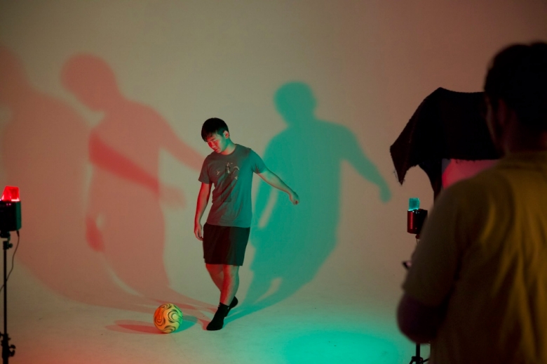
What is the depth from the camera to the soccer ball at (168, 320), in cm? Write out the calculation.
Opposite edges: (168, 303), (168, 333)
Real size parallel to the image plane ≈ 21.9 cm
Size in pixels = 333 - 303 = 30 px
Focal length ≈ 460 px
Depth = focal length · real size / size in pixels = 460 · 21.9 / 30 = 335.8 cm
